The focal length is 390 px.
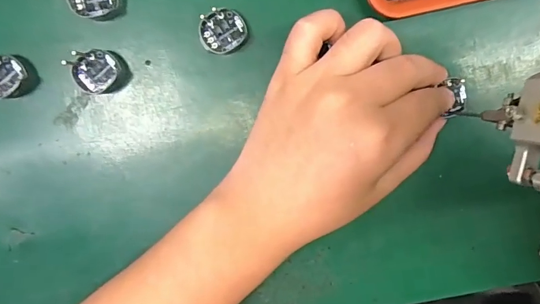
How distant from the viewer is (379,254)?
27.5 centimetres

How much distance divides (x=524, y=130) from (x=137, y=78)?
22.7cm

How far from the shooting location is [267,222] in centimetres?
20.9

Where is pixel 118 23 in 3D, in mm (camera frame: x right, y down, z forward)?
(-94, -81, 261)

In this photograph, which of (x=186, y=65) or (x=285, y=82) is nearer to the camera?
(x=285, y=82)

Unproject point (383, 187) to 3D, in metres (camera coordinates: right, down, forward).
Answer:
(0.066, 0.021, 0.221)

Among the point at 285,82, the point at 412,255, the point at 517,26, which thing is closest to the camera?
the point at 285,82

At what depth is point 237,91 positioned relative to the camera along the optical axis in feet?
0.85

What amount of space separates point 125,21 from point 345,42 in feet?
0.48

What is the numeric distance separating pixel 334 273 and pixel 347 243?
0.080ft

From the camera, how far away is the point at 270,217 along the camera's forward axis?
20.8cm

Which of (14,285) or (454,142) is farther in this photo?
(14,285)

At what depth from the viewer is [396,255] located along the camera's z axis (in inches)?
10.79

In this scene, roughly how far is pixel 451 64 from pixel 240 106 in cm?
14.0

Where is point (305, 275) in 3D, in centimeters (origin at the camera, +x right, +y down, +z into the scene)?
(2.6, 8.8, 27.9)

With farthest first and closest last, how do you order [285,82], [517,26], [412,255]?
[412,255], [517,26], [285,82]

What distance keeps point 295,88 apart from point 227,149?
7.9 cm

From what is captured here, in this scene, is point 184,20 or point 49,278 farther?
point 49,278

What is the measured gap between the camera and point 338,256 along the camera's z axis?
0.28 meters

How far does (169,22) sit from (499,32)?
0.689ft

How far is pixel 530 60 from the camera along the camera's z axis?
0.788 ft

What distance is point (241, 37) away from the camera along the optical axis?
247 millimetres

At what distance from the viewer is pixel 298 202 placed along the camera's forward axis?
0.20 metres
